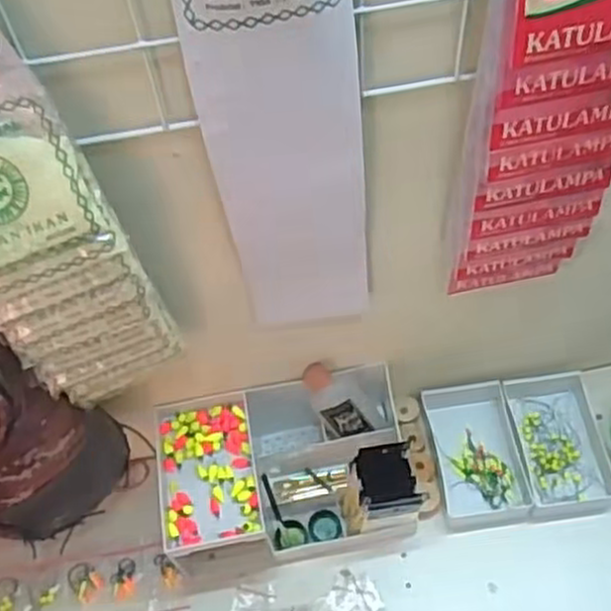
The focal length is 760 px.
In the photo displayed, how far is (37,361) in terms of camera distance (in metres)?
0.518

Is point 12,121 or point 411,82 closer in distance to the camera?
point 12,121

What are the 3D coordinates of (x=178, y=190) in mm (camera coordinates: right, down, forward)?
(-83, -75, 509)

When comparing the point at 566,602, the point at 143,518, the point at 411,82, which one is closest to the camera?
the point at 411,82

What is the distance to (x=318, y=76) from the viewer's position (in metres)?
0.424

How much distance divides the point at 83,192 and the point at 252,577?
441 mm

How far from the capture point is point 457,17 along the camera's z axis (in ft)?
1.408

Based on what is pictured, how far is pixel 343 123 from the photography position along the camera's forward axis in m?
0.456

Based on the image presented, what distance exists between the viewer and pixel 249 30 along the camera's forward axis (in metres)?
0.390

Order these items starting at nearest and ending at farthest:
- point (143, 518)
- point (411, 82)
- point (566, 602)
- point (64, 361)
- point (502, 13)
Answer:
point (502, 13) → point (411, 82) → point (64, 361) → point (566, 602) → point (143, 518)

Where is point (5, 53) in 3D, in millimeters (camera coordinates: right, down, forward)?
(-148, -124, 388)

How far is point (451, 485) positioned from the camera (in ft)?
2.470

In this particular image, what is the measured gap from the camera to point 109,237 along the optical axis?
0.462 m

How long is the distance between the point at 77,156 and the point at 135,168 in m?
0.058

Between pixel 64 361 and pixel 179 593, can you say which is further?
pixel 179 593

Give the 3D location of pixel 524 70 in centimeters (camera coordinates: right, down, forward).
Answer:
(12.3, -13.2, 43.0)

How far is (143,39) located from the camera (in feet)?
1.347

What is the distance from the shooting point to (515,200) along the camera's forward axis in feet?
1.747

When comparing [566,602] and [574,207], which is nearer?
[574,207]

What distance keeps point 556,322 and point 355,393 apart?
0.231 meters

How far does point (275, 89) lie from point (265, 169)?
0.066 meters

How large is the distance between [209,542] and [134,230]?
0.981 feet

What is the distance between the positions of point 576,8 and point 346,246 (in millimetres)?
220
